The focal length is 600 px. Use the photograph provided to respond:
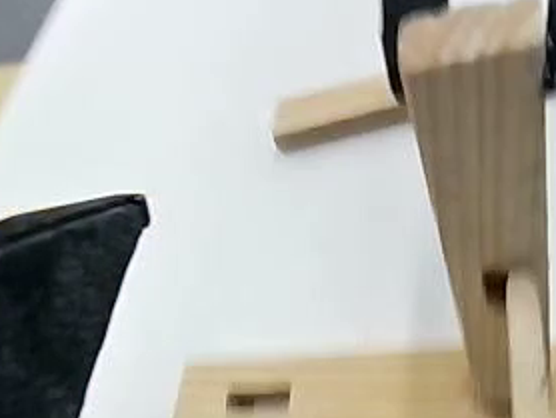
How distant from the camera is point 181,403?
366 millimetres

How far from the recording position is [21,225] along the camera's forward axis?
8.3 cm

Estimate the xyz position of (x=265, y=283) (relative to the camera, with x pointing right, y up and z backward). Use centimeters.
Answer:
(-0.7, -4.8, -40.6)

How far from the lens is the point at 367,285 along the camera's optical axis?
1.228 feet

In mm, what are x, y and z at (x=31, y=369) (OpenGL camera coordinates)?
(-27, -18, -77)

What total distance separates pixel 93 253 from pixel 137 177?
419 millimetres

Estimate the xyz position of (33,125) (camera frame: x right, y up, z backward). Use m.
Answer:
(-0.208, 0.076, -0.582)

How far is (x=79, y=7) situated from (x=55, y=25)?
0.095 feet

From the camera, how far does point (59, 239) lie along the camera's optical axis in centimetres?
8.4

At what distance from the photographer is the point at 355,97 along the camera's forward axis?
16.40 inches

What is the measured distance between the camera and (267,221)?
0.428 meters

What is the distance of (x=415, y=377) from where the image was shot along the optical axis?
31.4 cm

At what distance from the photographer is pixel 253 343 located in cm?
39.0

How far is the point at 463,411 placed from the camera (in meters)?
0.294
